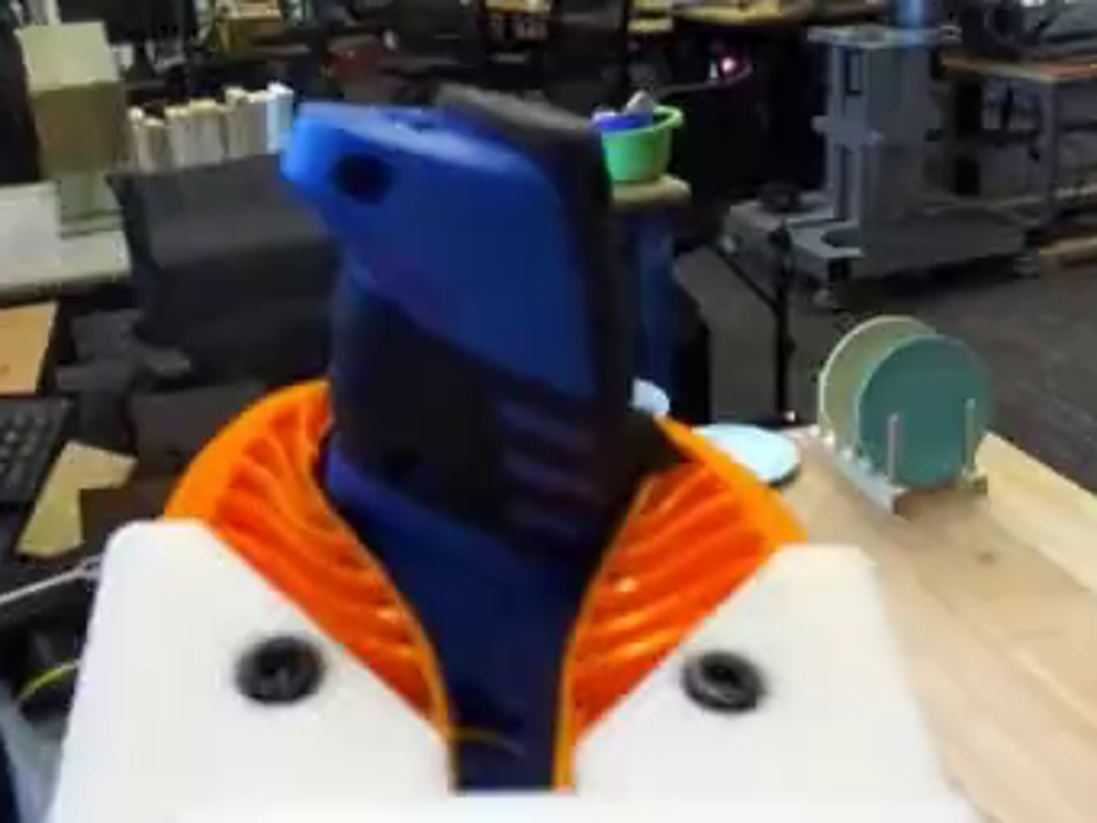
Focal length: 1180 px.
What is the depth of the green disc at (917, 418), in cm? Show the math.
Actual size ≈ 11.4 cm
Endpoints: (888, 478), (956, 343)
Size in pixels = sqrt((956 - 888)^2 + (478 - 343)^2) = 151 px
Depth = focal length * actual size / size in pixels = 1180 * 11.4 / 151 = 89.1 cm
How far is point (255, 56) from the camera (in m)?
5.093
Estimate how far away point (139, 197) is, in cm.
204.7
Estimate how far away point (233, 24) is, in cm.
511.2
